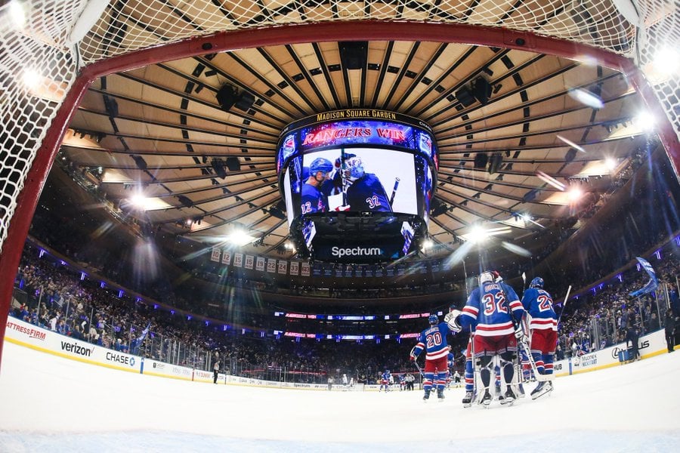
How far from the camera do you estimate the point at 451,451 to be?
3395 millimetres

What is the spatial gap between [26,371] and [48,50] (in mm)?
4173

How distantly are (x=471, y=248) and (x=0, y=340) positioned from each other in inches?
1204

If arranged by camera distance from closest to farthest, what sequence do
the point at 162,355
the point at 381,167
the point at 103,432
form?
the point at 103,432, the point at 381,167, the point at 162,355

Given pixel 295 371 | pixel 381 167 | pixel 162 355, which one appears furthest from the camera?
pixel 295 371

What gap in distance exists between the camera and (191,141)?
49.3ft

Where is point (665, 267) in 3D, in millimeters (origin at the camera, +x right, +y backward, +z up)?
(14335, -20875, -1815)

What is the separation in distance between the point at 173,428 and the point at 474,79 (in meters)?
10.9

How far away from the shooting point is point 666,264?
20875mm

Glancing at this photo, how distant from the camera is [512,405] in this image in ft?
22.4

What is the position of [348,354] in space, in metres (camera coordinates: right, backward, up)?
(0.77, -41.75, -11.29)

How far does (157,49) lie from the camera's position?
4.51 meters

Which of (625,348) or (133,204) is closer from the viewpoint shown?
(625,348)

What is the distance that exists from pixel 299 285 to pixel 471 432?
119ft

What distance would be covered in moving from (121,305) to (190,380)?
33.9 feet

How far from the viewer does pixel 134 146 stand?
16.3 metres

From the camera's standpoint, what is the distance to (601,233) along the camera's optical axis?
90.1ft

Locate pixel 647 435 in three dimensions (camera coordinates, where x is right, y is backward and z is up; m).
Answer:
(2.07, -3.19, -1.41)

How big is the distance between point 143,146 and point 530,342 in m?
13.5

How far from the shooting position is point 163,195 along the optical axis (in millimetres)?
20375

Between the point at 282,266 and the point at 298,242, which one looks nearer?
the point at 298,242

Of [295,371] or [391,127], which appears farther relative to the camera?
[295,371]

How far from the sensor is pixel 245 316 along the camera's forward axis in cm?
3950
